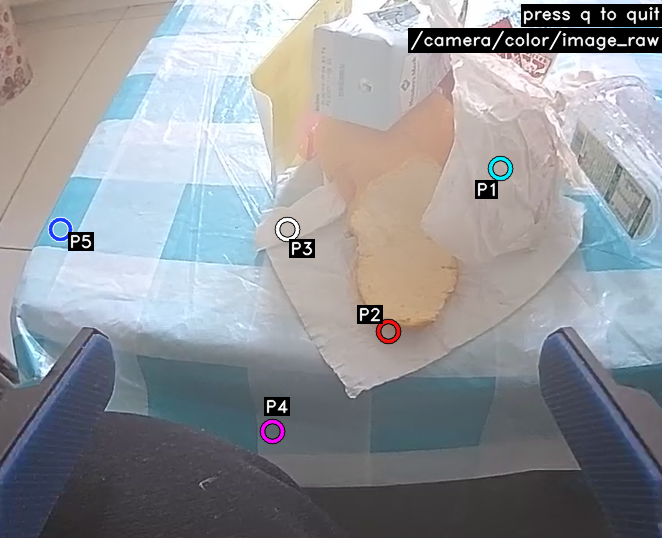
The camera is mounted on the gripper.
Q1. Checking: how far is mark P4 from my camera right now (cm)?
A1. 24.9 cm

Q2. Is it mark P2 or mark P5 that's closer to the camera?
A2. mark P2

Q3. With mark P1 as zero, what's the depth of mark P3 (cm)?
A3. 5.6 cm

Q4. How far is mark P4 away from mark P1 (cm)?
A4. 16.0 cm

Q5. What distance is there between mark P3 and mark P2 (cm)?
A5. 7.5 cm

